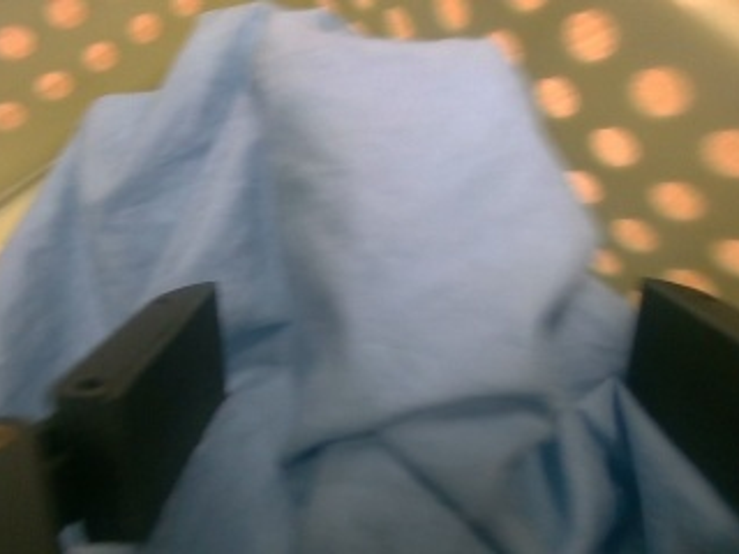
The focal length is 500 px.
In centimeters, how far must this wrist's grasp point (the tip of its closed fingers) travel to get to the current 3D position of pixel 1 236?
12.5

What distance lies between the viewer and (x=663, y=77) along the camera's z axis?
0.257ft

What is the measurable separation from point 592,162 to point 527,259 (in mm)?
27

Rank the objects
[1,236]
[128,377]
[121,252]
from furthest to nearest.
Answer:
[1,236], [121,252], [128,377]

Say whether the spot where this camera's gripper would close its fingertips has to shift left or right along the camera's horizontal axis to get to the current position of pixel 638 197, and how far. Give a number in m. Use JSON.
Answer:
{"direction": "right", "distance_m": 0.042}

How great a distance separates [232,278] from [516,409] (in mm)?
61

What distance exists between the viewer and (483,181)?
9.6cm

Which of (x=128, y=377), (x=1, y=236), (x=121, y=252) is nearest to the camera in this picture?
(x=128, y=377)

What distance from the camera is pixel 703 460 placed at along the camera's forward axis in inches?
2.97

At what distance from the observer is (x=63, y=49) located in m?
0.131

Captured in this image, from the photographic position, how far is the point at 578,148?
102mm

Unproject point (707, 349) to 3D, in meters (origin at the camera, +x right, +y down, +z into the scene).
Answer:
(0.051, 0.011, 0.075)

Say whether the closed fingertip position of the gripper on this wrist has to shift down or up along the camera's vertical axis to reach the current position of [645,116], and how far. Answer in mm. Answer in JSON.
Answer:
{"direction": "up", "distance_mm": 34}

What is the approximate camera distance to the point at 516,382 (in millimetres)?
91

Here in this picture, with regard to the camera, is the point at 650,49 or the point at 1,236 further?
the point at 1,236

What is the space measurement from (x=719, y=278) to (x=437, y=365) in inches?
2.08

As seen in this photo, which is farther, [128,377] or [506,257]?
[506,257]

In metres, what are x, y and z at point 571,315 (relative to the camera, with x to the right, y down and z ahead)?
(0.039, 0.007, 0.097)

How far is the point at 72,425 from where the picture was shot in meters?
0.060

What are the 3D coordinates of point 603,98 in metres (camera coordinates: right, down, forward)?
(0.042, -0.032, 0.090)

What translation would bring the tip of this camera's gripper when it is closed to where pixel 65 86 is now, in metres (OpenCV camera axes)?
(-0.095, -0.059, 0.025)

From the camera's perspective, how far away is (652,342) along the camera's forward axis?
3.42 inches

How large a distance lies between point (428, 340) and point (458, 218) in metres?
0.024

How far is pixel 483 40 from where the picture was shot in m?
0.090

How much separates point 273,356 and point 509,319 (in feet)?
0.155

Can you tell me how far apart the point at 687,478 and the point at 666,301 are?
0.028 meters
